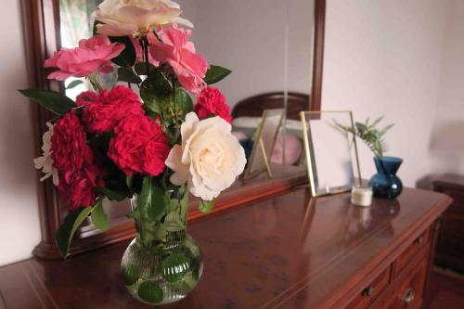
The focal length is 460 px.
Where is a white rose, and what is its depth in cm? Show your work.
Position in the image: (206, 157)
Edges: (204, 199), (208, 118)
Span in pixels = √((208 - 204)² + (199 - 118)²) = 81 px
Physical span ≈ 11.6 cm
Depth = focal length × physical span / span in pixels = 460 × 11.6 / 81 = 65.9 cm
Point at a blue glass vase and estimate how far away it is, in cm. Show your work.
Position in the image: (386, 178)
Edges: (385, 198), (388, 157)
Span in pixels = √((388 - 385)² + (198 - 157)²) = 41 px
Physical span ≈ 10.9 cm
Depth = focal length × physical span / span in pixels = 460 × 10.9 / 41 = 122.3 cm
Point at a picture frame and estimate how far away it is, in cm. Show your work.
Position in the image: (330, 152)
Edges: (322, 110), (337, 193)
Span in pixels = √((337 - 322)² + (193 - 110)²) = 84 px
Physical span ≈ 23.2 cm
Depth = focal length × physical span / span in pixels = 460 × 23.2 / 84 = 127.0 cm
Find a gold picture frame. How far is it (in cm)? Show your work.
Position in the image: (312, 152)
Edges: (319, 111), (337, 193)
Span in pixels = √((337 - 319)² + (193 - 111)²) = 84 px
Physical span ≈ 22.4 cm
Depth = focal length × physical span / span in pixels = 460 × 22.4 / 84 = 122.7 cm
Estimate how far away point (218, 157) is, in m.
0.661
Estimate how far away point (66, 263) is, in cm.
82.9
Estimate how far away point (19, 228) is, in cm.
81.7
